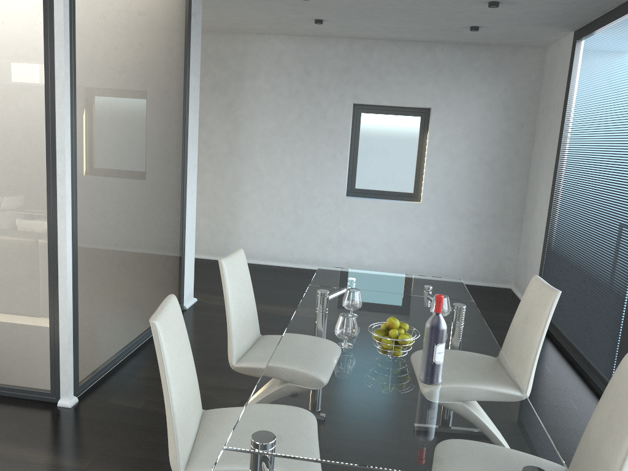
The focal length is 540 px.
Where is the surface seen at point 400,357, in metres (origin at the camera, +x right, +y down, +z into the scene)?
(0.35, 0.49, 2.19)

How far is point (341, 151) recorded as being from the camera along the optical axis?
636 cm

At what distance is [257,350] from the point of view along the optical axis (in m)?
2.84

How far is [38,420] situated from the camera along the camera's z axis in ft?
9.51

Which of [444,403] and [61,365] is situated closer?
[444,403]

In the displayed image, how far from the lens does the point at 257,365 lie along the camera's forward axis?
2.64 metres

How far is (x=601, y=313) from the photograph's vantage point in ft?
12.7

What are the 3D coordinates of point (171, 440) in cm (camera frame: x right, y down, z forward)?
(-47, 68, 180)

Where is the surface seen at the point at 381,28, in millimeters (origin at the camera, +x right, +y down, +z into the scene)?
(682, -2084, 5475)

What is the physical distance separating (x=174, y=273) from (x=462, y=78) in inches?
150

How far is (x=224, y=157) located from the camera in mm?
6549

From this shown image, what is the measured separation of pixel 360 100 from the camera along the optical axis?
245 inches

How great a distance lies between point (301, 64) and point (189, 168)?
2297 millimetres

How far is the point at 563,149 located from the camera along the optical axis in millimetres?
4996

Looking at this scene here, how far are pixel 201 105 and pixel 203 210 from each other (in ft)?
4.13

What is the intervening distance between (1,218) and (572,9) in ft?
14.1

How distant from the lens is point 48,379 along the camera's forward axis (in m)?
3.07

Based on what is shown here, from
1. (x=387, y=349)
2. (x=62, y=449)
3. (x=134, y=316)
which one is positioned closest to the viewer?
(x=387, y=349)

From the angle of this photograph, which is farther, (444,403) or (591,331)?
(591,331)

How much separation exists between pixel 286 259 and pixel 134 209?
313 cm

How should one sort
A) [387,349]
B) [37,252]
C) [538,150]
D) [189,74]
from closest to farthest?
[387,349], [37,252], [189,74], [538,150]

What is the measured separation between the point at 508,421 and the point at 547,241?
155 inches

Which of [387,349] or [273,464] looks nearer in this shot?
[273,464]
